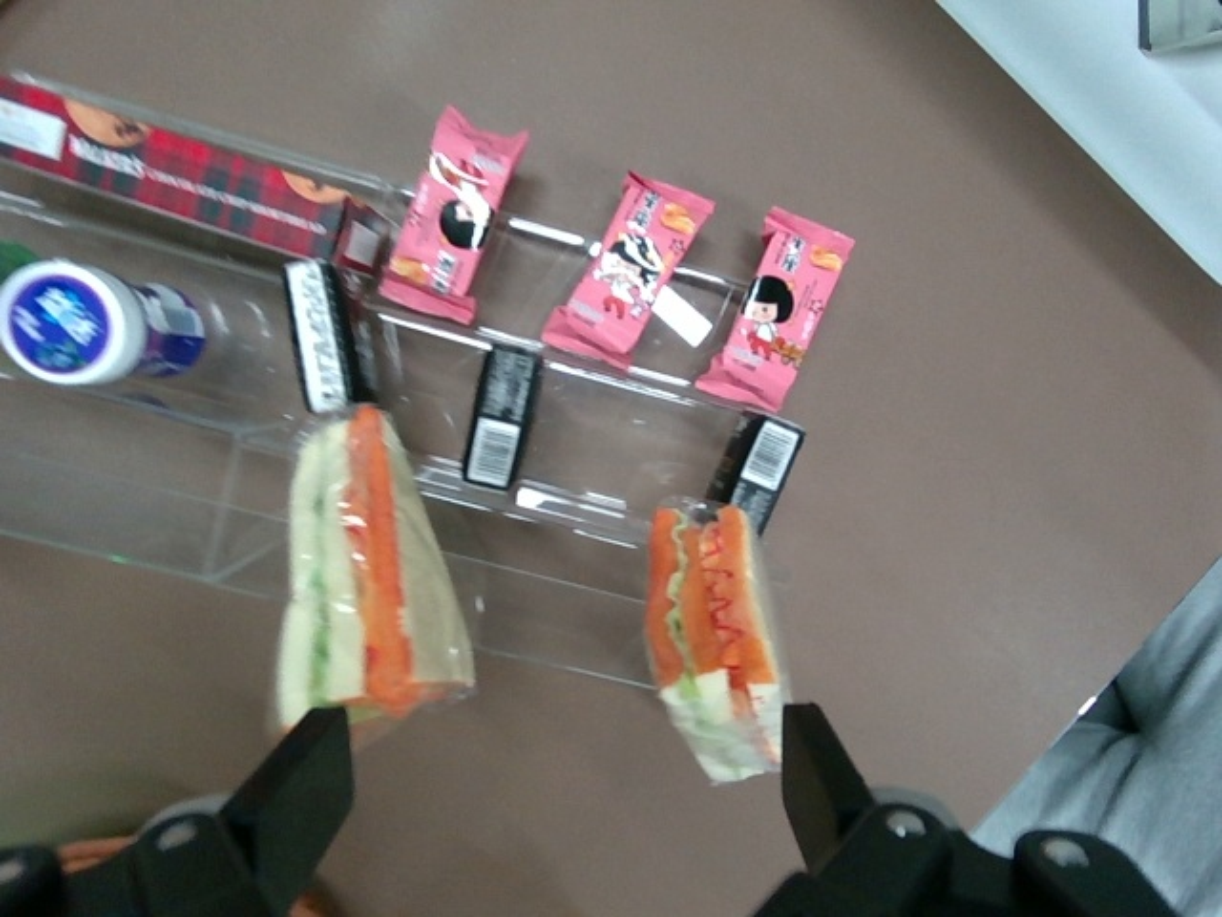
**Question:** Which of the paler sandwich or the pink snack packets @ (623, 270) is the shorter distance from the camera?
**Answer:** the paler sandwich

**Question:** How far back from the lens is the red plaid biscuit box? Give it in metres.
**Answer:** 0.377 m

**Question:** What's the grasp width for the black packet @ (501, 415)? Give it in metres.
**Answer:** 0.030 m

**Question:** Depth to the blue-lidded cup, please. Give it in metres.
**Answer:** 0.327 m

